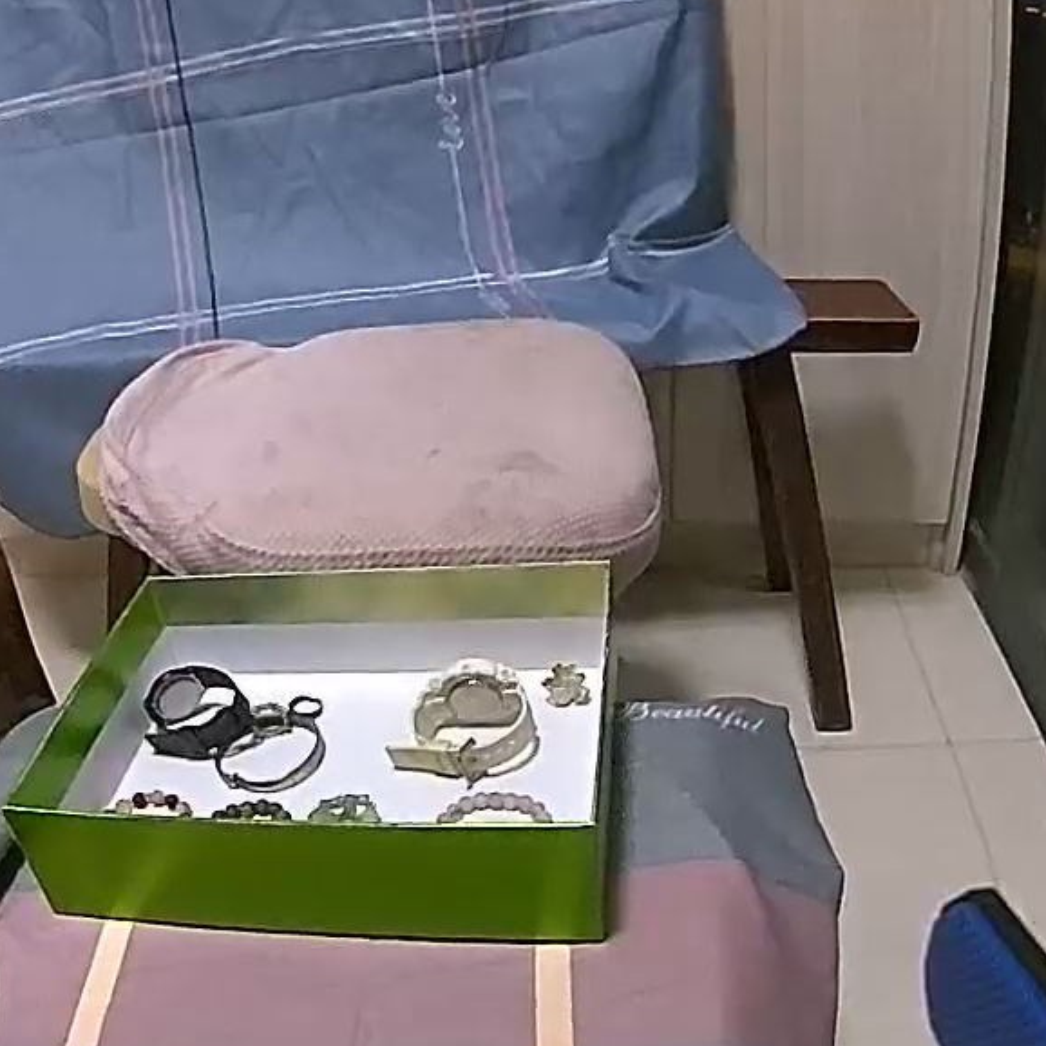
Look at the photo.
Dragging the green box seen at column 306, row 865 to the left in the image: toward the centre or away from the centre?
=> away from the centre
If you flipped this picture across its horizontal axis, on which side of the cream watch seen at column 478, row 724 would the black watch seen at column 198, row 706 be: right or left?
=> left
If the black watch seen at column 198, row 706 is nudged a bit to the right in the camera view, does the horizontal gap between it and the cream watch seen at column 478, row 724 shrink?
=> yes
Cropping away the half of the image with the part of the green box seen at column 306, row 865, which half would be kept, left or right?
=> right
